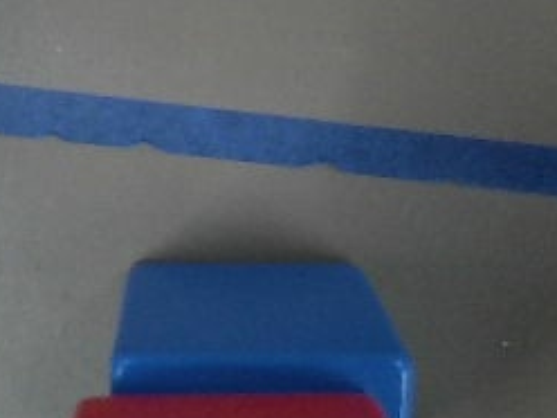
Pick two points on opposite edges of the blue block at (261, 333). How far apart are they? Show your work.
True size ~ 5.2 cm
Edge pixels: (125, 307), (411, 363)
Apparent size = sqrt((411 - 125)**2 + (363 - 307)**2) = 291 px
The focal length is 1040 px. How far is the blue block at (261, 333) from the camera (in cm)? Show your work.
Distance = focal length * true size / apparent size = 1040 * 5.2 / 291 = 18.6 cm
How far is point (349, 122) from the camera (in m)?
0.203
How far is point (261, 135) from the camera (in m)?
0.204
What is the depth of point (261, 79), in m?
0.201
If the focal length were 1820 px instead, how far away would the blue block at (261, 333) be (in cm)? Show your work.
Distance = focal length * true size / apparent size = 1820 * 5.2 / 291 = 32.5 cm
